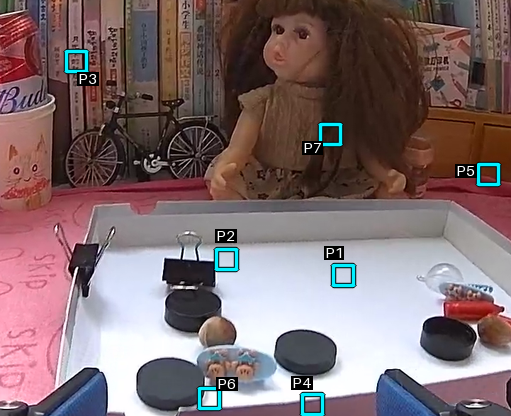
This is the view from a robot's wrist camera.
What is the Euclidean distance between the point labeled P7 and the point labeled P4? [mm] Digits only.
310
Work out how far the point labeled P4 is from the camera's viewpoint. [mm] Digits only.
198
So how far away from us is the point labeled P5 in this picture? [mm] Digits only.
611
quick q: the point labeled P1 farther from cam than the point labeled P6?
yes
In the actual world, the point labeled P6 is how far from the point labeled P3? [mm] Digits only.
401
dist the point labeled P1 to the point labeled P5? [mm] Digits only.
338
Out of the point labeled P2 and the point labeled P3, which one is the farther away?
point labeled P3
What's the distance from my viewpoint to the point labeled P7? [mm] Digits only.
469
